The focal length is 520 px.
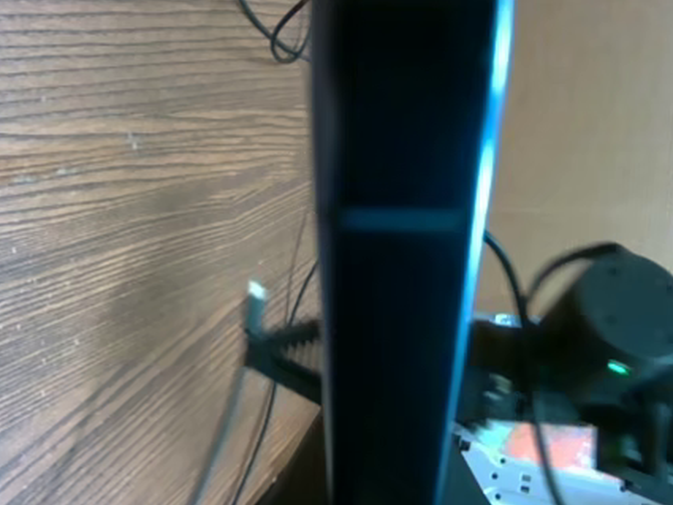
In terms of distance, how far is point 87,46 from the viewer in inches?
12.75

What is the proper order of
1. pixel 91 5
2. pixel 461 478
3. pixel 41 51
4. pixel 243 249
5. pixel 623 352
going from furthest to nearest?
pixel 243 249
pixel 91 5
pixel 41 51
pixel 623 352
pixel 461 478

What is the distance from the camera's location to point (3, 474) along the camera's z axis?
0.293 metres

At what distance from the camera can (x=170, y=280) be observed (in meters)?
0.395

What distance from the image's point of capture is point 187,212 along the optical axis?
406mm

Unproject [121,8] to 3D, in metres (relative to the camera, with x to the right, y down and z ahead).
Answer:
(-0.141, -0.161, 0.343)

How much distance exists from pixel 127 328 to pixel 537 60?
0.817 meters

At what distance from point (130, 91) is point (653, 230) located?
862 millimetres

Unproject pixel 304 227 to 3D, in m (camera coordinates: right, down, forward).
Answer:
(-0.033, -0.028, 0.561)

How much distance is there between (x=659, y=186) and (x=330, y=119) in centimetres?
97.8

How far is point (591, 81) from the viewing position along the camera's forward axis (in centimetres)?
85.1

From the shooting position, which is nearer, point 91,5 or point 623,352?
point 623,352

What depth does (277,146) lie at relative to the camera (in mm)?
511

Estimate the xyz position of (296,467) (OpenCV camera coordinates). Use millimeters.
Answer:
(-5, 29, 70)

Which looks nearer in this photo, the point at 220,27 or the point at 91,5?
the point at 91,5

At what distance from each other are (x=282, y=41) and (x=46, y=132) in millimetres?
270

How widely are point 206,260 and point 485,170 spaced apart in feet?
1.323

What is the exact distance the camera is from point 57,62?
1.007 feet

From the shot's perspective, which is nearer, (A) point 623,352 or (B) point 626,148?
(A) point 623,352

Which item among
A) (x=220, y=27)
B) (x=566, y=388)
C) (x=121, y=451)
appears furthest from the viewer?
(x=220, y=27)

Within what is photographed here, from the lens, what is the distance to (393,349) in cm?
5.2

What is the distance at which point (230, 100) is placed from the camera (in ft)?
1.460

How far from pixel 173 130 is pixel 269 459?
331 millimetres
